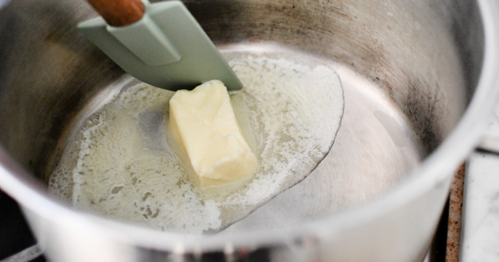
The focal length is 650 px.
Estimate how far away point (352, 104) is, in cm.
39.2
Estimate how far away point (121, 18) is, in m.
0.319
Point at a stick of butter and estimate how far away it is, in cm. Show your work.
Pixel: (211, 134)
Edges: (189, 91), (234, 181)
Size in the image = √((234 - 189)² + (181 - 91)²) = 101 px
Physical size ≈ 5.3 cm
Depth = focal length · physical size / size in the image = 650 · 5.3 / 101 = 34.1 cm
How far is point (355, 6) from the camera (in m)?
0.384
